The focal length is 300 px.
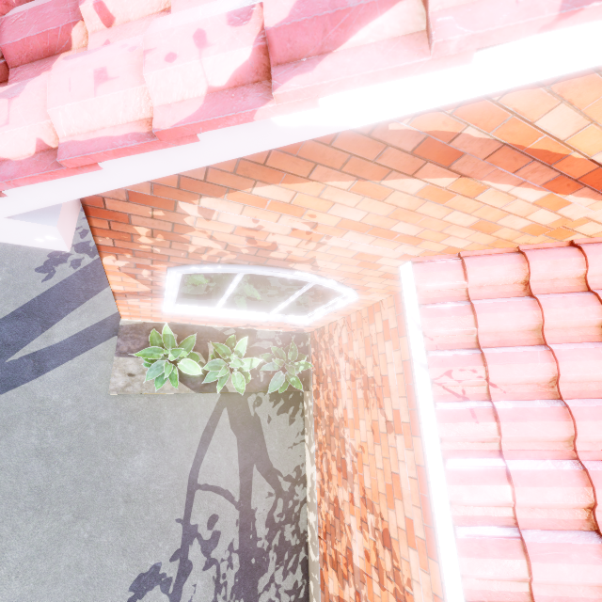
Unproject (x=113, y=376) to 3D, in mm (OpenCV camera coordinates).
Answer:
(-2473, 998, 3967)

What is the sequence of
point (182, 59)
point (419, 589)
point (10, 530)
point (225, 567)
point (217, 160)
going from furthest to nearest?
point (225, 567) → point (10, 530) → point (419, 589) → point (217, 160) → point (182, 59)

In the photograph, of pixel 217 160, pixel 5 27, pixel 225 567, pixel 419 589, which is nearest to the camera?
pixel 217 160

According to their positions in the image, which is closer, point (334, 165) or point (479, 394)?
point (334, 165)

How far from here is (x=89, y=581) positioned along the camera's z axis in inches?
138

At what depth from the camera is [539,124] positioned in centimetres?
133

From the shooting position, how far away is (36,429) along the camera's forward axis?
145 inches

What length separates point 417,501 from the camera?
2.88m

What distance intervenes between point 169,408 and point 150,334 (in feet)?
3.66

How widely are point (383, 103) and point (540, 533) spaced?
2531mm

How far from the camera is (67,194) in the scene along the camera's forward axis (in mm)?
1231

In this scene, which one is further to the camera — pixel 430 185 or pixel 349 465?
pixel 349 465

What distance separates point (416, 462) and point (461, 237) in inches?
85.3

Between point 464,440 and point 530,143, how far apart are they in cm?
183

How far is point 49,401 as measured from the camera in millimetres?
3811

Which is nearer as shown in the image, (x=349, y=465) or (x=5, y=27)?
(x=5, y=27)

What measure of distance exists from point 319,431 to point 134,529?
2.68 metres

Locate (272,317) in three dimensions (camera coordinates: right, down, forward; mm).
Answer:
(-401, 230, 4207)

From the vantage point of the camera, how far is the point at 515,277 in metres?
2.30

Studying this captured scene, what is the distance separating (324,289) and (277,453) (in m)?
3.03

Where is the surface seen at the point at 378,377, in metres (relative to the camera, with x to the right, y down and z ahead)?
(0.92, 0.91, 3.57)

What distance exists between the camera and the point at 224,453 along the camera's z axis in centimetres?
448

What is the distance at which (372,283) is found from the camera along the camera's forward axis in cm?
312
